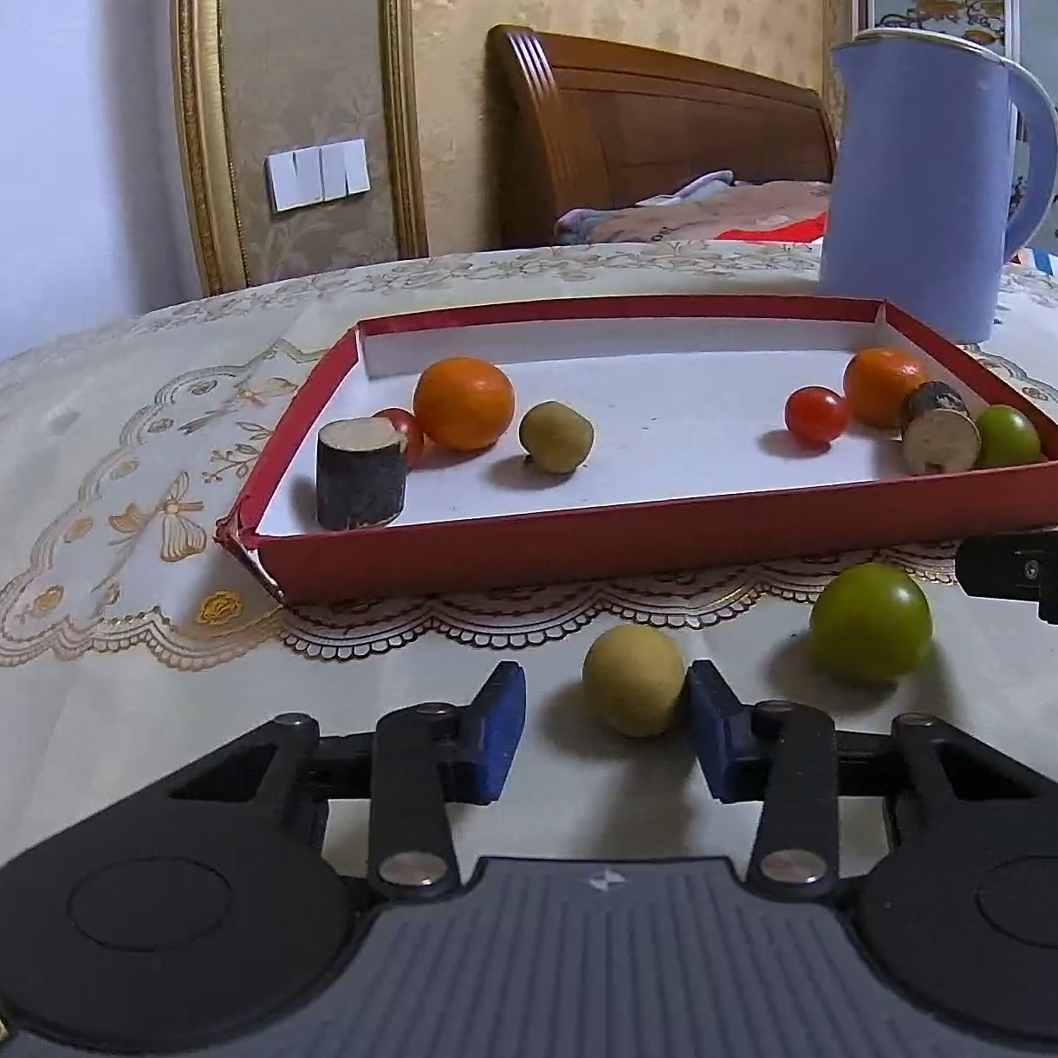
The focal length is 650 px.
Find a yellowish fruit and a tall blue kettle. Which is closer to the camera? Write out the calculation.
Yellowish fruit: at (632, 671), depth: about 14.6 cm
Tall blue kettle: at (921, 224), depth: about 38.6 cm
Depths: 14.6 < 38.6
Closer to the camera: yellowish fruit
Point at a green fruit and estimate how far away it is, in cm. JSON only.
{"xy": [868, 624], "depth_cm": 16.3}
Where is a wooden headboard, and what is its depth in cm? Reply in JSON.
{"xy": [608, 123], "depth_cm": 122.2}
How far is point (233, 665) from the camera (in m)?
0.18
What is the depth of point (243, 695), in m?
0.17
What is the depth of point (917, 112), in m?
0.35
